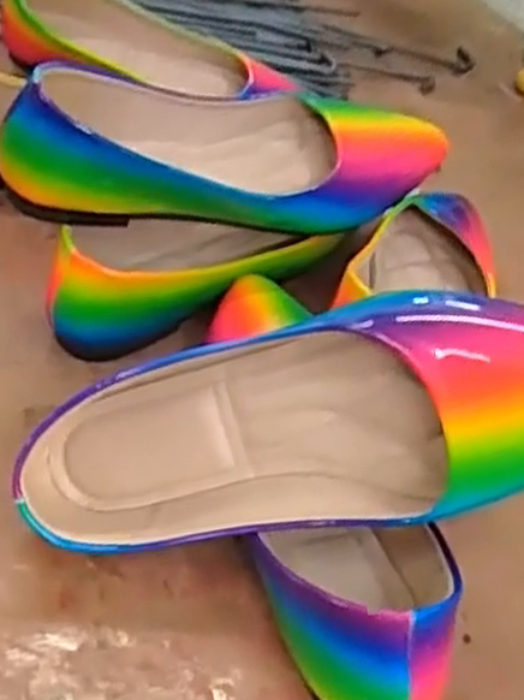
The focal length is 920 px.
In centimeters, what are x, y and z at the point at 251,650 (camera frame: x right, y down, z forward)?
(-0.4, 12.6, 38.4)

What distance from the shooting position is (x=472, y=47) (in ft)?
2.708

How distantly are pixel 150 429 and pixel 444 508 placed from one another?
13.2 cm

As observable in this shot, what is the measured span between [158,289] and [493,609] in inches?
8.90

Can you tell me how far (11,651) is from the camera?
373 mm

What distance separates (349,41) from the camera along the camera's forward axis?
2.554ft

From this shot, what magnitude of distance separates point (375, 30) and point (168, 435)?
52.3 centimetres

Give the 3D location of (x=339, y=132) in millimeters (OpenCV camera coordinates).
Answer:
(43, -119, 507)

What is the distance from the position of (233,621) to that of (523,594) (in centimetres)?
12.7

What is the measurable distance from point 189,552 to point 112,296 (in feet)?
0.457

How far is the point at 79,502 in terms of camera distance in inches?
16.26

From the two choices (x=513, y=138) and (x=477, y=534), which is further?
(x=513, y=138)

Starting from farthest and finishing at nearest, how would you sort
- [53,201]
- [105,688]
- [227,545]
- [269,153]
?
[269,153] → [53,201] → [227,545] → [105,688]

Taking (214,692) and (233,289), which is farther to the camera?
(233,289)

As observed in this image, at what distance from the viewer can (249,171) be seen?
0.533 m

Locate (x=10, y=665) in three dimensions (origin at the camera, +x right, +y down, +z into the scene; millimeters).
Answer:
(-102, 128, 369)

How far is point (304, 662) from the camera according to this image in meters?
0.351

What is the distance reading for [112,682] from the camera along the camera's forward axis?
367mm

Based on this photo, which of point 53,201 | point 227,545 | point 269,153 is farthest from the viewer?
point 269,153

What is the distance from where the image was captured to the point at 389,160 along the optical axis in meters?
0.526

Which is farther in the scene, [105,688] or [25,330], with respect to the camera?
[25,330]

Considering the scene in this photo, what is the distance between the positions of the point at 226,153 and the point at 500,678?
313 millimetres

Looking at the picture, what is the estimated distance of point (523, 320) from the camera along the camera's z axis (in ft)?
1.118
